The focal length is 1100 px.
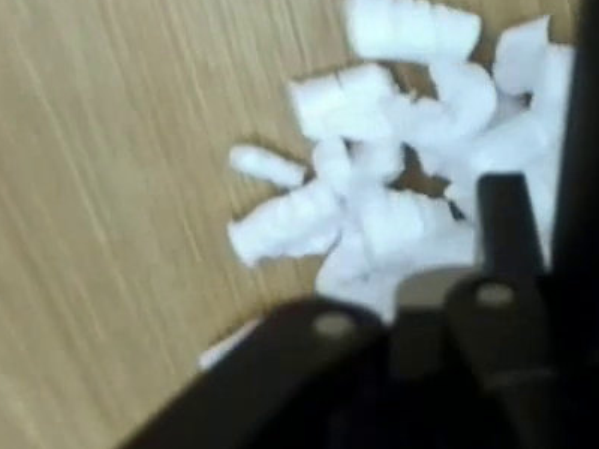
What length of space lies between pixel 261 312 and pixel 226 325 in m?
0.010

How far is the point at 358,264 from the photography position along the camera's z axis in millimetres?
282

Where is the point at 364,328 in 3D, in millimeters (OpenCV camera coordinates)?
(7, 11, 120)

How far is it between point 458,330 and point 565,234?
16mm

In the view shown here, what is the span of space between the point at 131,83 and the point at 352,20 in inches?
2.12

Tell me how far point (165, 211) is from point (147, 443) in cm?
17.6

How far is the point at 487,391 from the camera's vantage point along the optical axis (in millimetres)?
105

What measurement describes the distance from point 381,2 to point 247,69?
0.035 metres

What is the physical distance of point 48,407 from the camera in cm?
31.9

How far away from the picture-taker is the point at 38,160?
271mm

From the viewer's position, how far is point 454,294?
0.421 ft

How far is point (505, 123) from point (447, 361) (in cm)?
14.1

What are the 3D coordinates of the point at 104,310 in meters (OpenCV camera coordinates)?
(-0.050, 0.022, 0.298)

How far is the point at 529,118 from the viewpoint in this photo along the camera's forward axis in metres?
0.253

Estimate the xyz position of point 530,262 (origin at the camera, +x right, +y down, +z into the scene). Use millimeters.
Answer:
(29, 5, 135)

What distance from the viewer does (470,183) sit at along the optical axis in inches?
10.42

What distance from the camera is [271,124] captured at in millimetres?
262

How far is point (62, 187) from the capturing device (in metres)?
0.275
